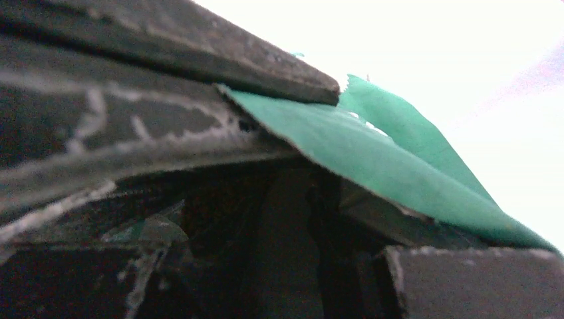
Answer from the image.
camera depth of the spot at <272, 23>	0.409 m
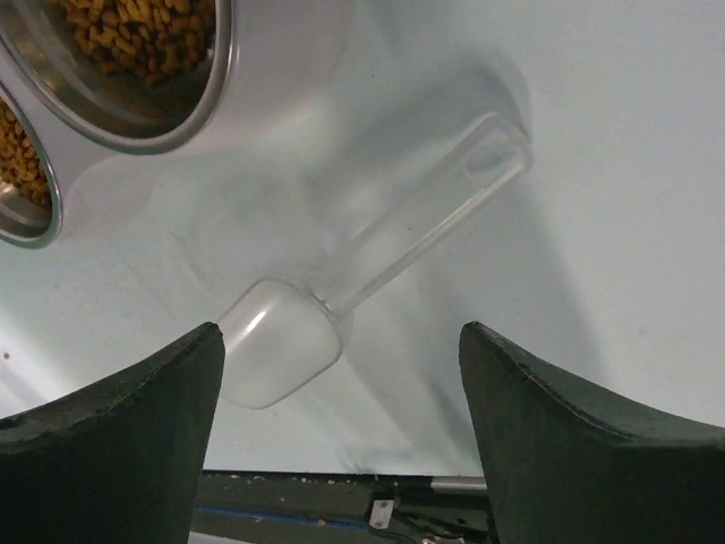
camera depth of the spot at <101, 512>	0.073 m
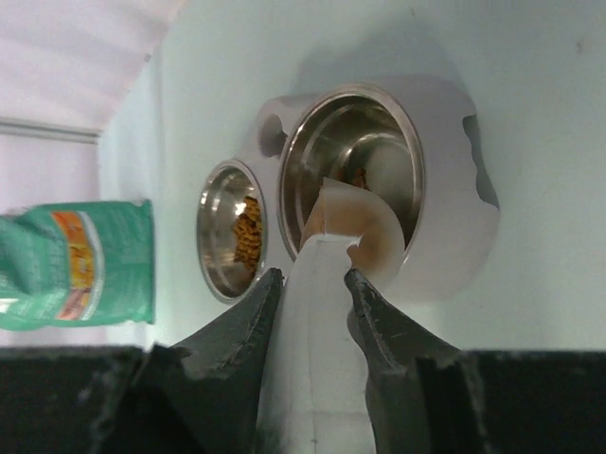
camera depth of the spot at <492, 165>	0.235 m
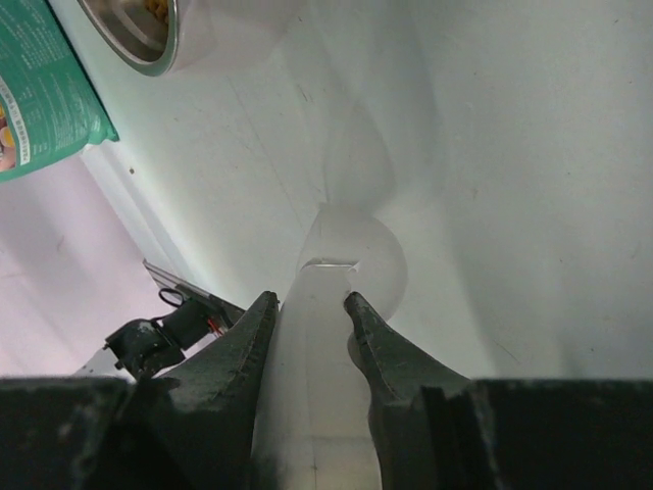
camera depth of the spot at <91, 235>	0.877 m
